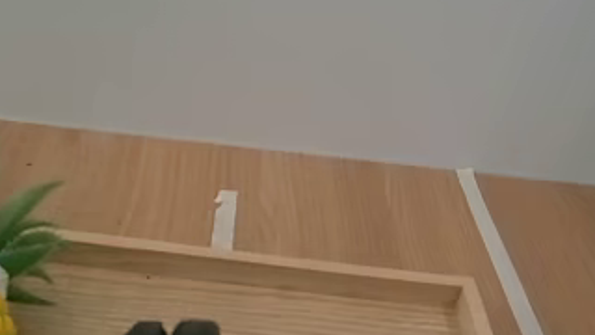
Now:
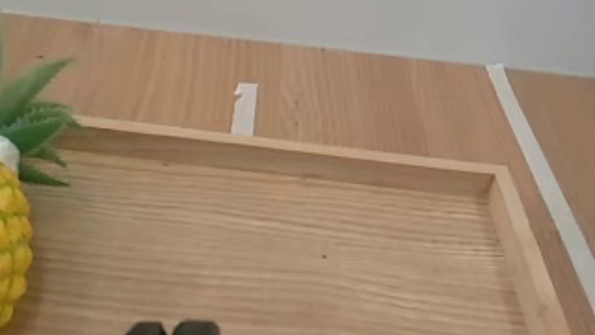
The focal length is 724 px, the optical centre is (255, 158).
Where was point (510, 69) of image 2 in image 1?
[479, 174]
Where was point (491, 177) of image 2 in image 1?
[459, 289]
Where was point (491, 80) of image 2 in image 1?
[461, 186]
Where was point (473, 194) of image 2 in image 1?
[442, 304]
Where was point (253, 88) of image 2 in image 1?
[233, 196]
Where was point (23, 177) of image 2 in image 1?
[11, 299]
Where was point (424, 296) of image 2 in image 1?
out of view
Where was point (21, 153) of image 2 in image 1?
[10, 276]
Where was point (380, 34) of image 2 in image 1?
[354, 141]
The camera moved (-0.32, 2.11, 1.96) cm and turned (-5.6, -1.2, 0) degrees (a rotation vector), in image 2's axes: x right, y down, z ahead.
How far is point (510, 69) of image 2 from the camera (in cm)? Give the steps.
Same point in image 1: (479, 174)
Lens distortion: small
Without the rotation = (479, 174) rotated by (5.6, 1.2, 0) degrees = (496, 103)
Disparity in y = 103 - 69 = 34 px
Pixels from centre = 103 - 158 = -55 px
Depth = (focal length * move down - pixels from centre * move ahead) / disparity = (724 * 2.11 - (-55) * 1.96) / 34 = (1527.64 - (-107.8)) / 34 = 1635.44 / 34 = 48.1 cm
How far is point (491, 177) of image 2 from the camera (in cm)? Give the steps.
Same point in image 1: (459, 289)
Lens distortion: small
Without the rotation = (459, 289) rotated by (5.6, 1.2, 0) degrees = (473, 218)
Disparity in y = 218 - 177 = 41 px
Pixels from centre = 218 - 158 = 60 px
Depth = (focal length * move down - pixels from centre * move ahead) / disparity = (724 * 2.11 - 60 * 1.96) / 41 = (1527.64 - 117.6) / 41 = 1410.04 / 41 = 34.4 cm
